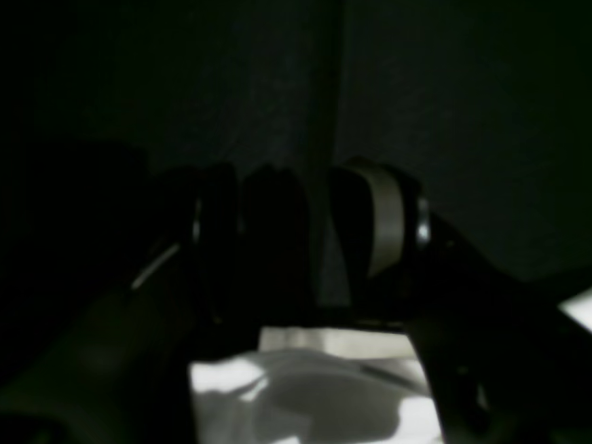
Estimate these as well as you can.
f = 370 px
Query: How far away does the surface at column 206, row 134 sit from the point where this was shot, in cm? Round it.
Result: 16
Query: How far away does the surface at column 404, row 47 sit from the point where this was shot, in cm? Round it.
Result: 18
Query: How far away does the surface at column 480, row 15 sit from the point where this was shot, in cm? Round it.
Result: 19
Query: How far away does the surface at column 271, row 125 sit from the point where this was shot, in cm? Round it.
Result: 17
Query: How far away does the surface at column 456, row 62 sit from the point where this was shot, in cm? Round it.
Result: 19
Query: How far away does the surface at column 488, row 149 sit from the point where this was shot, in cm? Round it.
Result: 18
